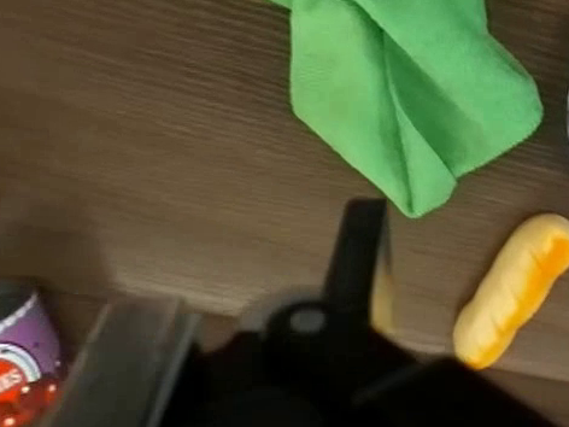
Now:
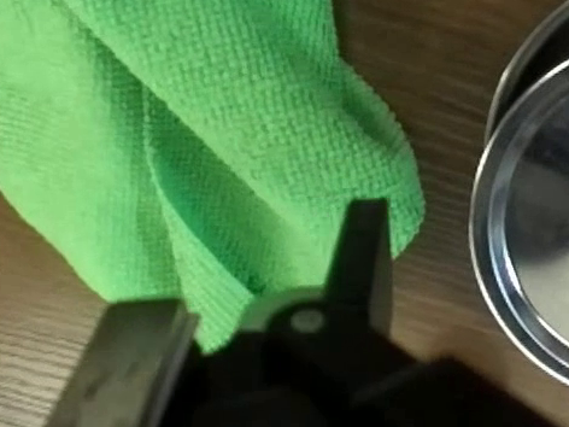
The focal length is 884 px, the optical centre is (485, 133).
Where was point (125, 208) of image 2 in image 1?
[374, 118]
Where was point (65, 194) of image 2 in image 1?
[342, 114]
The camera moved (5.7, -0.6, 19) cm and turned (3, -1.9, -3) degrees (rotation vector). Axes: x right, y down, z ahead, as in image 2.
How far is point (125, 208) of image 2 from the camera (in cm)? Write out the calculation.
Match in image 1: (374, 118)
Lens distortion: small
With the camera's turn undone = (374, 118) rotated by (-3, 1.9, 3) degrees = (403, 159)
Disparity in x = 403 - 125 = 278 px
Pixels from centre = 403 - 485 = -82 px
Depth = (focal length * move right - pixels from centre * move ahead) / disparity = (884 * 5.7 - (-82) * 19) / 278 = (5038.8 - (-1558)) / 278 = 6596.8 / 278 = 23.7 cm
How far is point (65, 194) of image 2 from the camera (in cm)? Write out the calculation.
Match in image 1: (342, 114)
Lens distortion: small
With the camera's turn undone = (342, 114) rotated by (-3, 1.9, 3) degrees = (372, 154)
Disparity in x = 372 - 65 = 307 px
Pixels from centre = 372 - 485 = -113 px
Depth = (focal length * move right - pixels from centre * move ahead) / disparity = (884 * 5.7 - (-113) * 19) / 307 = (5038.8 - (-2147)) / 307 = 7185.8 / 307 = 23.4 cm
